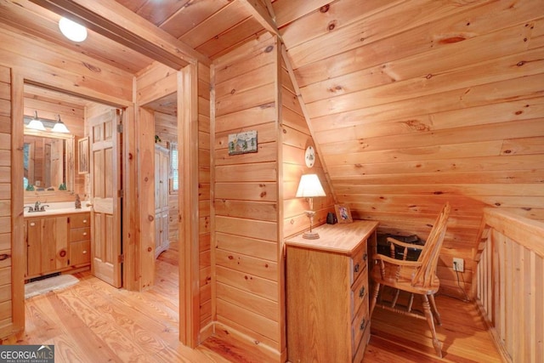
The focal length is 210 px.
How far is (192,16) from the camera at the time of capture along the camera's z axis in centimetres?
134

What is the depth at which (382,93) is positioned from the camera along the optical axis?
4.79 ft

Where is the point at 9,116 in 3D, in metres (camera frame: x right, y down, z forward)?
(-2.14, -0.53, 1.75)

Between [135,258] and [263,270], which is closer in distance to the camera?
[263,270]

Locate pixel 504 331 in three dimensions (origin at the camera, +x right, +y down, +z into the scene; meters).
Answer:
(1.65, 1.06, 1.52)

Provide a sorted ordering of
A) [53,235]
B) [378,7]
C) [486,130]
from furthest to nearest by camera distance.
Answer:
[53,235] → [486,130] → [378,7]

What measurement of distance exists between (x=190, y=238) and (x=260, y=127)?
969 millimetres

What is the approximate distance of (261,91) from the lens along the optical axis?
1492mm

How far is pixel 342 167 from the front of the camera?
204 centimetres

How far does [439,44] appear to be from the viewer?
119cm

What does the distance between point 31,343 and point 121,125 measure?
2039 mm

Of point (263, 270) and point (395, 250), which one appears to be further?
point (395, 250)

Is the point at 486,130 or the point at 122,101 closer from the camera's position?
the point at 486,130

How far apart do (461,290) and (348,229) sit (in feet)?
4.99

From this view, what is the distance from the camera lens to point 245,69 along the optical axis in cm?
158

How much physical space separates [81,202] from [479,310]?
516 cm

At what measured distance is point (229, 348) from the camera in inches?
62.2

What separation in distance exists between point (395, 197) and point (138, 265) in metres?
2.85

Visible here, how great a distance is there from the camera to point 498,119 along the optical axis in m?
1.34

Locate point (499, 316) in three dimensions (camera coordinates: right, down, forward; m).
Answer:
(1.72, 1.02, 1.62)

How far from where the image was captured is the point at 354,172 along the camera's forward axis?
2.03 metres

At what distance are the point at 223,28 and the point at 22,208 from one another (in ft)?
7.17

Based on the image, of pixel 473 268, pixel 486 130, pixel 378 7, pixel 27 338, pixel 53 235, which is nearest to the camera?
pixel 378 7
